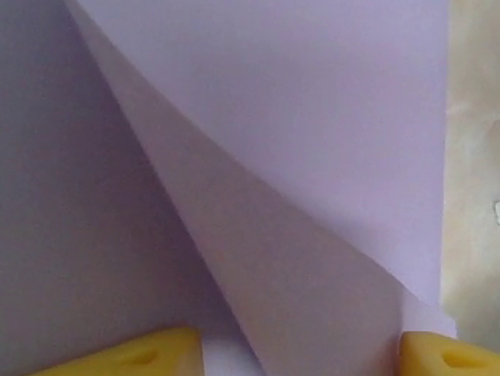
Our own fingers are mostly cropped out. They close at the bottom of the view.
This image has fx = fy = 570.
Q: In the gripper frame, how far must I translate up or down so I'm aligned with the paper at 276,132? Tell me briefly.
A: 3.1 cm up in the wrist view.
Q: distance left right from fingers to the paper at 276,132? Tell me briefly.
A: Estimate: 0.4 cm left.
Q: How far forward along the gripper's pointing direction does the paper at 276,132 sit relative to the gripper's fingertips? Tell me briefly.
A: Around 2.1 cm forward.
